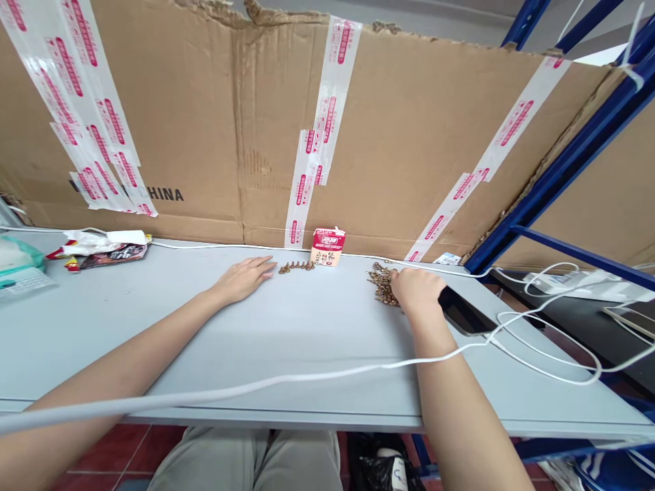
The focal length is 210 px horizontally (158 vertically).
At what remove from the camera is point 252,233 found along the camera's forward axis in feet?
1.67

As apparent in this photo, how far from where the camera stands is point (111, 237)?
406mm

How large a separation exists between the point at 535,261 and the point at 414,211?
0.45 m

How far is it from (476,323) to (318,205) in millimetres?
564

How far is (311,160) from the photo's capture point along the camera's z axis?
0.40 metres

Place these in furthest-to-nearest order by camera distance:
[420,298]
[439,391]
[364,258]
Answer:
[364,258] → [420,298] → [439,391]

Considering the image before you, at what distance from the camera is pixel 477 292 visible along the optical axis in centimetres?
49.0

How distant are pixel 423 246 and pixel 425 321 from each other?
324 mm

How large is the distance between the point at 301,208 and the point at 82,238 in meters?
0.42

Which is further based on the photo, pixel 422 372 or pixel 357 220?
pixel 357 220

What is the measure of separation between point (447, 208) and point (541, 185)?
168mm

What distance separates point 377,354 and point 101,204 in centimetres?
66.0

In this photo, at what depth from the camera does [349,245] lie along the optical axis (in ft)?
1.75

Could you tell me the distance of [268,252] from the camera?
54.0 cm

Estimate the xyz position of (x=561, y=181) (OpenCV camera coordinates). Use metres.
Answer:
(0.447, -0.164, 0.443)

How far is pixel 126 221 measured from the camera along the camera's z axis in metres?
0.47

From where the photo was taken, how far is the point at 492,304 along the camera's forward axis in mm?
455

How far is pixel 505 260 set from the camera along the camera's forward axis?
2.096ft

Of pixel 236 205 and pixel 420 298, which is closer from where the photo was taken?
pixel 420 298

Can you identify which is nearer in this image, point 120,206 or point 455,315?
point 120,206

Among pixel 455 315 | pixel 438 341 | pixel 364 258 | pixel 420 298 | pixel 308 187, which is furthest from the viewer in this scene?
pixel 455 315

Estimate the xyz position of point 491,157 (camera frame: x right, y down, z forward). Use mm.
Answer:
(308, -221, 426)

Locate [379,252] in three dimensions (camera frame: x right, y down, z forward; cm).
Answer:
(13.3, 2.4, 56.0)
